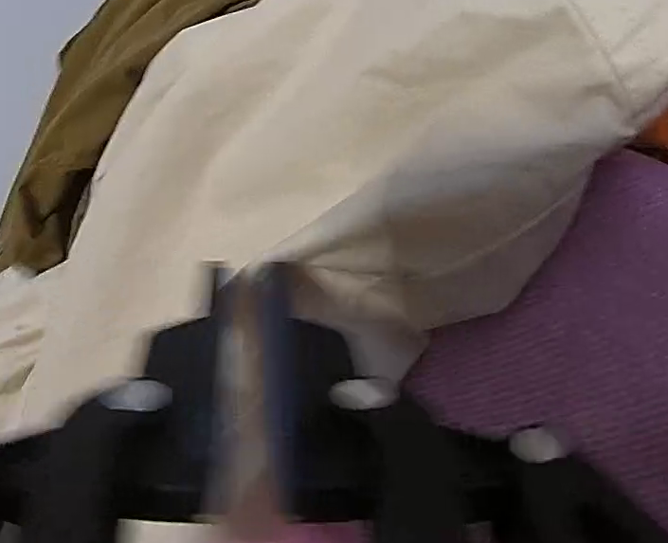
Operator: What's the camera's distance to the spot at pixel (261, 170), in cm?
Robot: 13.3 cm
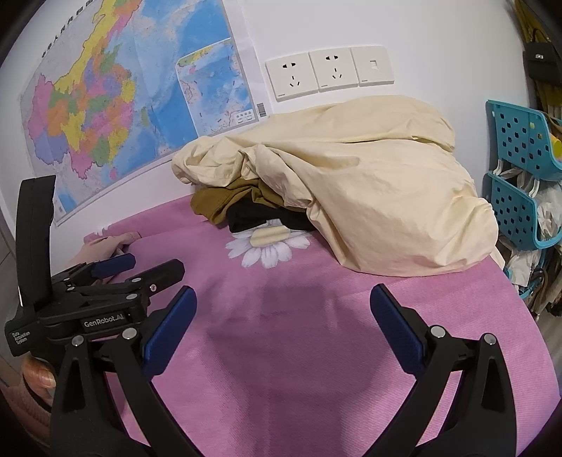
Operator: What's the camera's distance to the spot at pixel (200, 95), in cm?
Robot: 38.0 cm
